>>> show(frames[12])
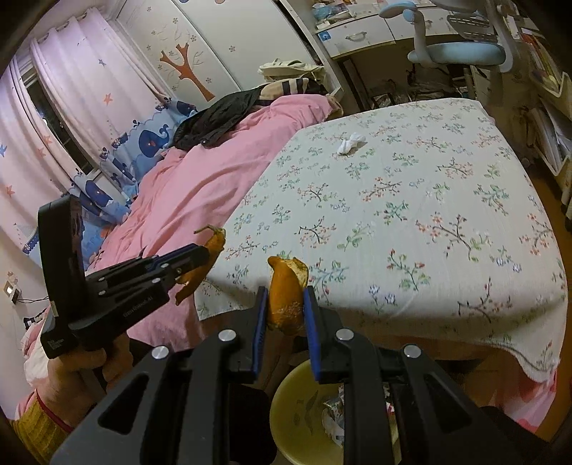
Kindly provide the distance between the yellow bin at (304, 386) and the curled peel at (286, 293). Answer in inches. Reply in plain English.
Taking depth into account, the yellow bin at (304, 386) and the curled peel at (286, 293) are 15 in apart.

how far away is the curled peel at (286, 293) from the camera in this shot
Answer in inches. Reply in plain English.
From where the picture was taken, the curled peel at (286, 293) is about 4 in away.

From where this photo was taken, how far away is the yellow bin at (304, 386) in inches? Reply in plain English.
Seen from the camera, the yellow bin at (304, 386) lies at a depth of 15 in.

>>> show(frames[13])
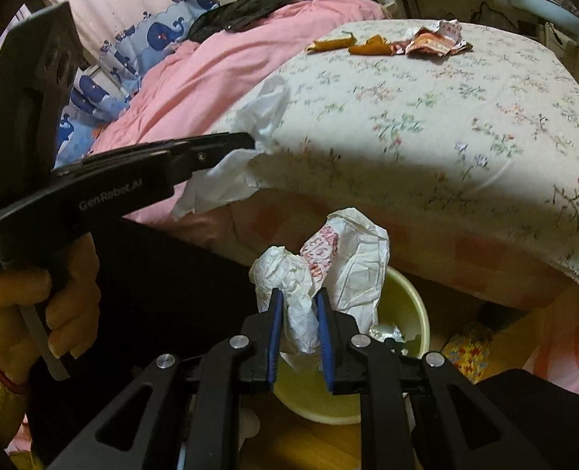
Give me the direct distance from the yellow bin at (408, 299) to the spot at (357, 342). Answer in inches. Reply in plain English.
The estimated distance from the spot at (357, 342) to the yellow bin at (408, 299) is 9 in.

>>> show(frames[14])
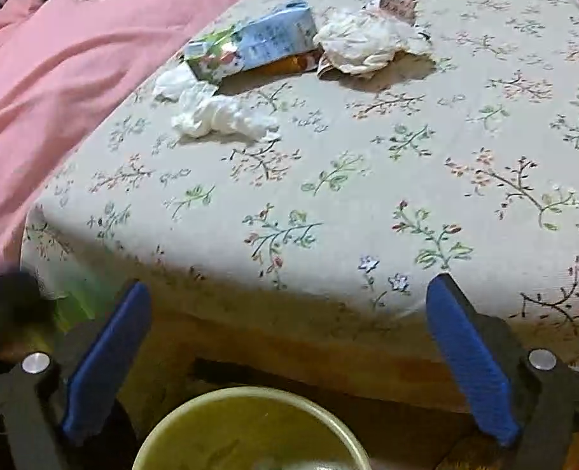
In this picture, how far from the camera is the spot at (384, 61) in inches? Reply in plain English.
Looking through the camera, the spot at (384, 61) is about 11 in away.

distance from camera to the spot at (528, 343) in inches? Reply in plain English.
The spot at (528, 343) is at a depth of 7 in.

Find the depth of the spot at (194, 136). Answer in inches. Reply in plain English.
The spot at (194, 136) sits 12 in from the camera.

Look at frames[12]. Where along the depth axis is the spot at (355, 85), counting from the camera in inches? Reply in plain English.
The camera sees the spot at (355, 85) at a depth of 46 in.

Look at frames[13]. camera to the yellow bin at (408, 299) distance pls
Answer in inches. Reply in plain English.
Seen from the camera, the yellow bin at (408, 299) lies at a depth of 10 in.

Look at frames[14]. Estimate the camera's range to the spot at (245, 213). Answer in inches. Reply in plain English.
The picture puts the spot at (245, 213) at a depth of 9 in.

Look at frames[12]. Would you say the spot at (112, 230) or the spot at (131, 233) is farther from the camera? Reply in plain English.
Of the spot at (112, 230) and the spot at (131, 233), the one farther from the camera is the spot at (112, 230).

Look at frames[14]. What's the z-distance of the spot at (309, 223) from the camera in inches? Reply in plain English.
From where the picture was taken, the spot at (309, 223) is about 9 in away.

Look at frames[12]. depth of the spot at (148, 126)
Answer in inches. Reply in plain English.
The depth of the spot at (148, 126) is 49 in.

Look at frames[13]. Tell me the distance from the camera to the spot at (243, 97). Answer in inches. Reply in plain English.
Measured from the camera, the spot at (243, 97) is 12 in away.

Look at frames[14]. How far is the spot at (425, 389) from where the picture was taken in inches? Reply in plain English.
The camera depth at the spot at (425, 389) is 11 in.

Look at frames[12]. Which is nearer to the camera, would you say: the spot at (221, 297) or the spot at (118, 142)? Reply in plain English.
Weighing the spot at (221, 297) against the spot at (118, 142) for camera distance, the nearer is the spot at (221, 297).

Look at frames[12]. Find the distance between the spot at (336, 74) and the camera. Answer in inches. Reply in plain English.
Seen from the camera, the spot at (336, 74) lies at a depth of 39 in.

